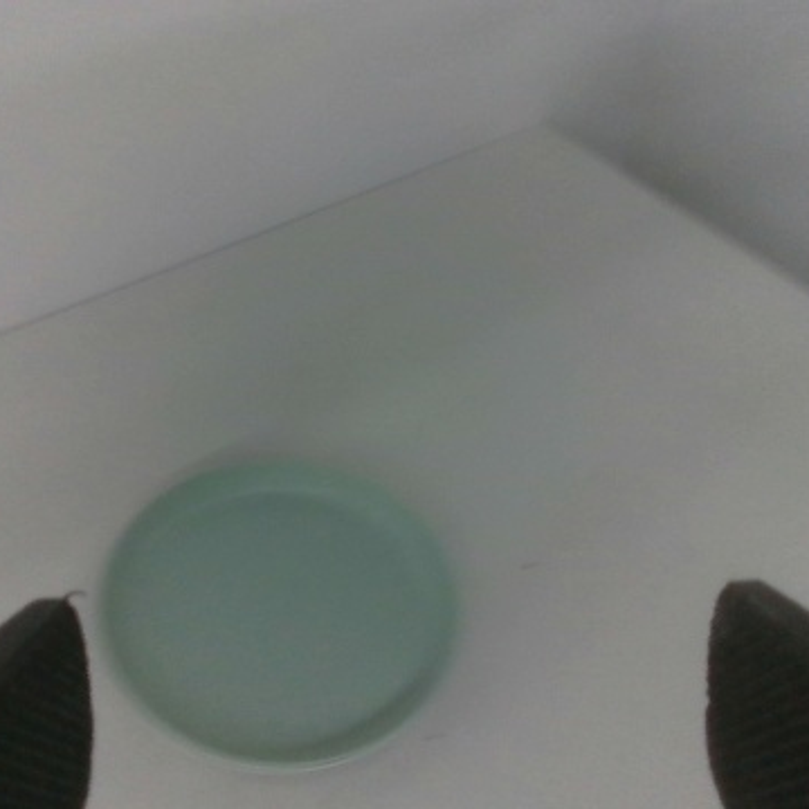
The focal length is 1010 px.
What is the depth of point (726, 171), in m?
0.983
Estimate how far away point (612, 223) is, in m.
0.826
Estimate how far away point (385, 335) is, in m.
0.716
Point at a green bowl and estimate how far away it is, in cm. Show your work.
Pixel: (277, 607)
Endpoints: (180, 732), (376, 486)
Span in the image = sqrt((376 - 180)^2 + (732 - 486)^2) = 315 px
Actual span: about 18.2 cm
Distance = focal length * actual span / span in the image = 1010 * 18.2 / 315 = 58.4 cm
